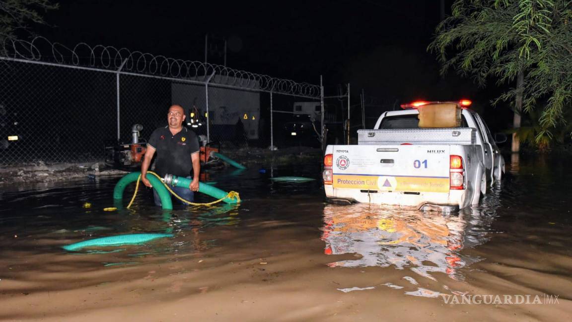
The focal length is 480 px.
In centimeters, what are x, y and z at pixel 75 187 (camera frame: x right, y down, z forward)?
(-445, 56, 1009)

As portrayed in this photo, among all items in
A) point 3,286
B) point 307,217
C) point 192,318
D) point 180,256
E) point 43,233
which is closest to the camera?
point 192,318

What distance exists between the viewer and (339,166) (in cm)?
735

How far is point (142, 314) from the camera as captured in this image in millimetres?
3305

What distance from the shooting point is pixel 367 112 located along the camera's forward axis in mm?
33094

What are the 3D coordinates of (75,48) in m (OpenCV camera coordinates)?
(-4.67, -2.48, 10.57)

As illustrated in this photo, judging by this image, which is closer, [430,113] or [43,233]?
[43,233]

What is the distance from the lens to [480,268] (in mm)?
4426

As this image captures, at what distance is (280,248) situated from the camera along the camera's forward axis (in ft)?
16.8

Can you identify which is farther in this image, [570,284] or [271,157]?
[271,157]

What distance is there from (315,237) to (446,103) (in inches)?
145

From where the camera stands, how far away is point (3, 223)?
20.9 ft

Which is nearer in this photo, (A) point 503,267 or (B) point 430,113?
(A) point 503,267

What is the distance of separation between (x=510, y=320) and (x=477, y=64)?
705 cm

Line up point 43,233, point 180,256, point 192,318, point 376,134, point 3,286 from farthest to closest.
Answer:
point 376,134, point 43,233, point 180,256, point 3,286, point 192,318

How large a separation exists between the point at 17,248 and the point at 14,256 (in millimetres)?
355

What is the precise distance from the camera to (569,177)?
12.2 m

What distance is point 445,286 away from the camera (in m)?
3.87

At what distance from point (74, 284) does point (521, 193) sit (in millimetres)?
8352

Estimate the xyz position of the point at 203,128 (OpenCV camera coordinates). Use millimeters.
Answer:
(-4829, -1882, 28062)

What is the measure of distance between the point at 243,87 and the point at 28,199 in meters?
9.23

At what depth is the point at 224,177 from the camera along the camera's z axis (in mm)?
12180

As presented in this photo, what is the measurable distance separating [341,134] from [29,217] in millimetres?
22328
